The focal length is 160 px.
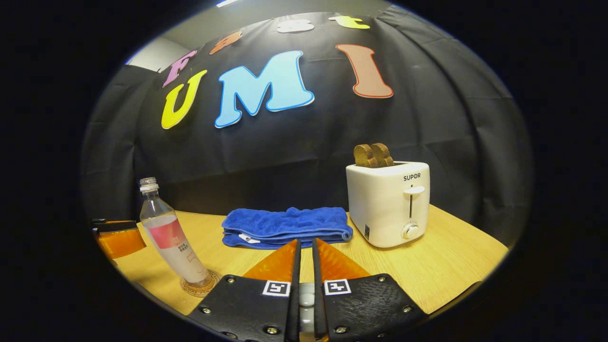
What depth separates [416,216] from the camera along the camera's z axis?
195 mm

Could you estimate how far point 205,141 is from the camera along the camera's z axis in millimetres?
450

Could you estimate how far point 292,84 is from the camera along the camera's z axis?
402mm

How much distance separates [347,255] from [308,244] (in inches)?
3.41

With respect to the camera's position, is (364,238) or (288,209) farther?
(288,209)

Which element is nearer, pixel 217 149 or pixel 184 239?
pixel 184 239

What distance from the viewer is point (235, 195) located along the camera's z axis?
0.47 meters

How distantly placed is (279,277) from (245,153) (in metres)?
0.43

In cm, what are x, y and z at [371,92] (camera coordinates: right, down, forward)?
(22.4, -31.1, 39.9)

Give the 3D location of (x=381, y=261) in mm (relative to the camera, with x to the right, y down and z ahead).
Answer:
(126, 160, 186)

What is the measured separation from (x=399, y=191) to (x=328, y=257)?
160mm

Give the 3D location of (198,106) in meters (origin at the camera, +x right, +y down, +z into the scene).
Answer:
(-0.424, -0.312, 0.439)

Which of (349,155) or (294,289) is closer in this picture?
(294,289)

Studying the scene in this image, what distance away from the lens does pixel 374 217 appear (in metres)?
0.23

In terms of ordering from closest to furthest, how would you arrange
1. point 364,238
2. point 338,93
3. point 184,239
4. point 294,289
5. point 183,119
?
point 294,289 → point 184,239 → point 364,238 → point 338,93 → point 183,119

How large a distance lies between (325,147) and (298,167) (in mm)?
100

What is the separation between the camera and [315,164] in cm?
42.9

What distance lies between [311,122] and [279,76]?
230 millimetres

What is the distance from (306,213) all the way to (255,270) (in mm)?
321

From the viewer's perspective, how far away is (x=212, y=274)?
174mm

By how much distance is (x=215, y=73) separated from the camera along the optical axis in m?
0.43

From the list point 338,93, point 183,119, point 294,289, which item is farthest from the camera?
point 183,119

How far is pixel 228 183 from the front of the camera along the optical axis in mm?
462
